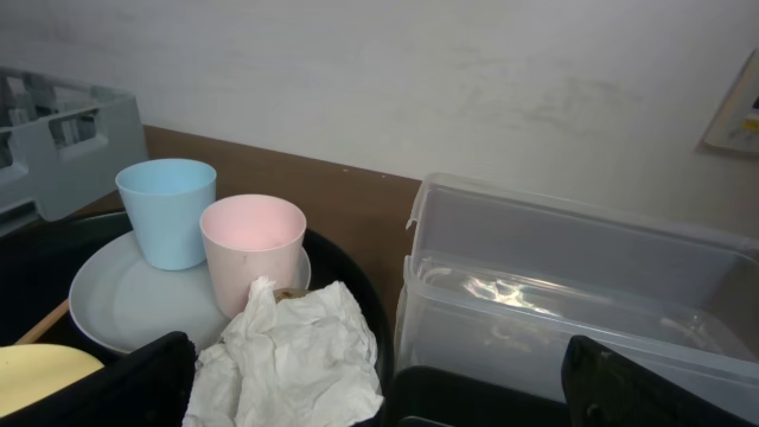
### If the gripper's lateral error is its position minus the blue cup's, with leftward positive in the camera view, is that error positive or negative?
negative

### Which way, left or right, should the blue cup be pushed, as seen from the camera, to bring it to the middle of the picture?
right

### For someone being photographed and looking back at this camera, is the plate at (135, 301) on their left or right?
right

